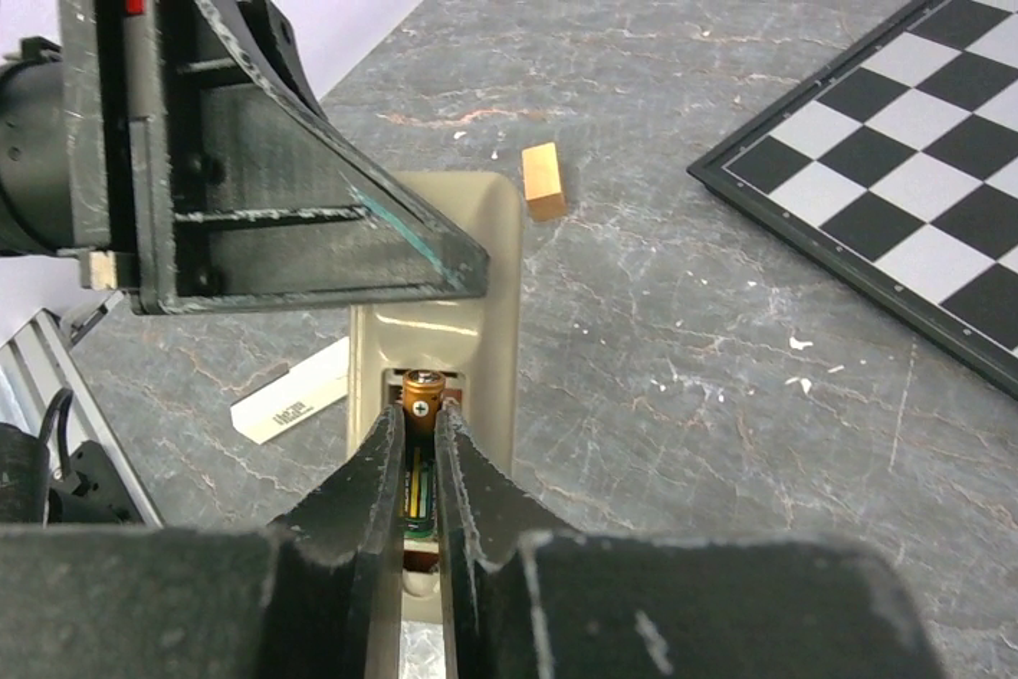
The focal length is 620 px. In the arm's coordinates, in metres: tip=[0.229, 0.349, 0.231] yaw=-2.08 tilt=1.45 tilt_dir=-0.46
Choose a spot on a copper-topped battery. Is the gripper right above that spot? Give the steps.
Copper-topped battery: at (424, 381)
Going straight down, the gripper lands at: (421, 417)
Offset right in the picture ≈ 0.001 m
Offset up in the picture ≈ 0.008 m
Picture right, in the arm's axes = (cos(yaw), sin(yaw)) = (cos(-2.08), sin(-2.08)) = (-0.487, -0.873)
Picture up, in the arm's axes = (-sin(yaw), cos(yaw)) = (0.873, -0.487)
Move = offset right * picture right + offset up * picture up = 0.001 * (-0.487, -0.873) + 0.008 * (0.873, -0.487) = (0.006, -0.005) m
New position = tip + move = (0.229, 0.349) + (0.006, -0.005) = (0.235, 0.344) m
Length of the move = sqrt(0.006^2 + (-0.005)^2) = 0.008 m
Lined up (within 0.02 m)? 0.008 < 0.02, so yes
